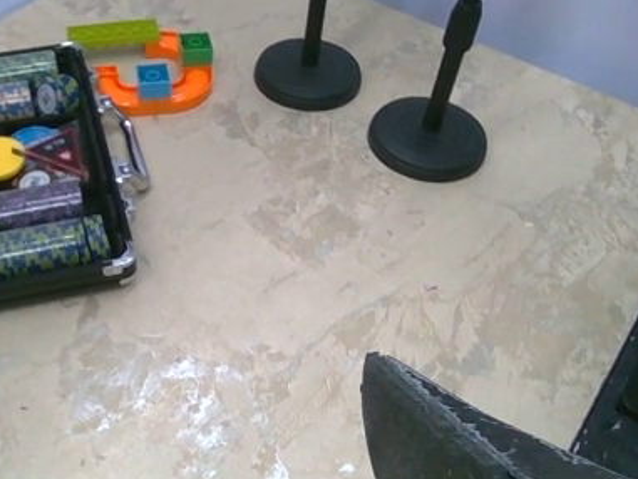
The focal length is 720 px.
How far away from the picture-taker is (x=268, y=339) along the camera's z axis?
538 mm

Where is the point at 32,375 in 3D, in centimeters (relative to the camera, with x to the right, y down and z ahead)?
(-20.4, 9.8, 48.6)

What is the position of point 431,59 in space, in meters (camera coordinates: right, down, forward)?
(0.117, -0.195, 0.813)

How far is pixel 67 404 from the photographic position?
0.477m

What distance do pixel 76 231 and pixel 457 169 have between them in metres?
0.348

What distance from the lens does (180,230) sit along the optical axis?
1.962ft

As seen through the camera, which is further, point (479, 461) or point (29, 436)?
point (29, 436)

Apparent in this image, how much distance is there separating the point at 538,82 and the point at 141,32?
421 mm

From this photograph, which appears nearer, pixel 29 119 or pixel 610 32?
pixel 29 119

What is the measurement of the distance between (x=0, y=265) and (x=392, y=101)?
429 millimetres

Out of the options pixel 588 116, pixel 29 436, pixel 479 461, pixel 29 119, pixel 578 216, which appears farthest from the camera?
pixel 588 116

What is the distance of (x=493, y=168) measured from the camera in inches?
27.70

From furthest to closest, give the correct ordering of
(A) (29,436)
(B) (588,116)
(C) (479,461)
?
(B) (588,116) > (A) (29,436) > (C) (479,461)

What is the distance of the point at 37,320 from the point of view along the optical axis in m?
0.517

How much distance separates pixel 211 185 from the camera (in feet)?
2.095

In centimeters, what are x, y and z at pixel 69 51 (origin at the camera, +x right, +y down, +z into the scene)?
(-24.6, -18.6, 68.0)

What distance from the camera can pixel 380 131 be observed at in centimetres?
69.4

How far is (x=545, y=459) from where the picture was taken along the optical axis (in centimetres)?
9.5

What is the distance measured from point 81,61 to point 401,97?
324mm

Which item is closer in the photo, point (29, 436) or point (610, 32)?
point (29, 436)

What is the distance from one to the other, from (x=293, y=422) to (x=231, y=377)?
0.180 ft

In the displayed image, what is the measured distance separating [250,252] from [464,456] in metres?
0.502

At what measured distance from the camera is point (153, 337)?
0.524m
